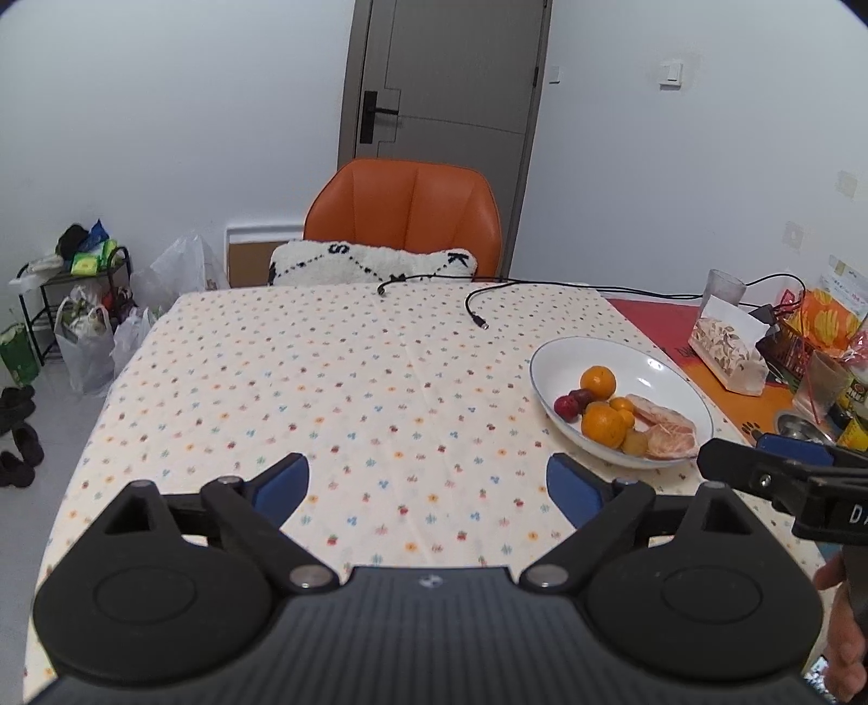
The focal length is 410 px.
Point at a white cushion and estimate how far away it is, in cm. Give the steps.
Location: (374, 263)
Endpoints: (270, 263), (477, 263)
Size in pixels = 477 - 270 = 207 px
Physical size ≈ 47.3 cm
Depth = focal length · physical size / size in pixels = 410 · 47.3 / 207 = 93.7 cm
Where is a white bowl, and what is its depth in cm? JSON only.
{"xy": [633, 372], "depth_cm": 43.4}
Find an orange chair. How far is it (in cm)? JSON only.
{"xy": [405, 217], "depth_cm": 96.5}
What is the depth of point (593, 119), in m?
1.246
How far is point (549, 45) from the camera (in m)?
1.384
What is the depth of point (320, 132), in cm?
144.9
